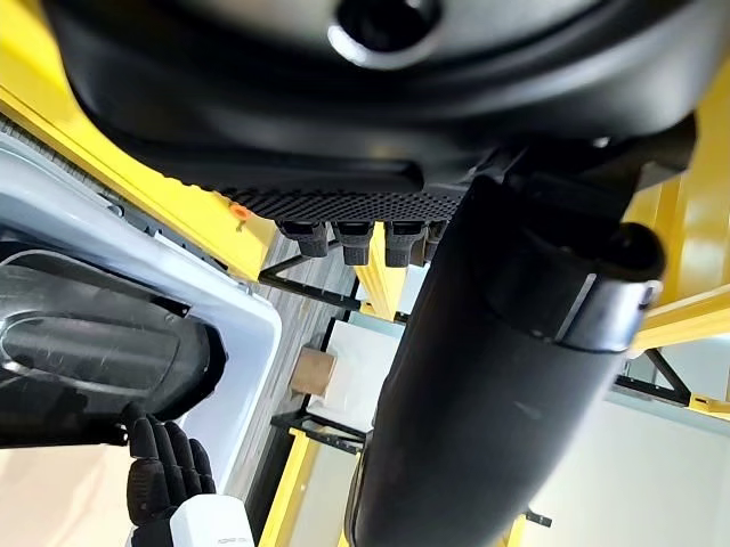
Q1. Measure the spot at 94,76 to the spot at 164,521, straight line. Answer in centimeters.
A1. 27.5

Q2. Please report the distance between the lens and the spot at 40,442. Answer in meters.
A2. 0.274

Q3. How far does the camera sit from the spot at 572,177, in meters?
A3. 0.051

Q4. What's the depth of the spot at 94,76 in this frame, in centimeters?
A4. 4.6

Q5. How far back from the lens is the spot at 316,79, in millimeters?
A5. 45

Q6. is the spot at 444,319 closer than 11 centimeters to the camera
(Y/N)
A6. Y

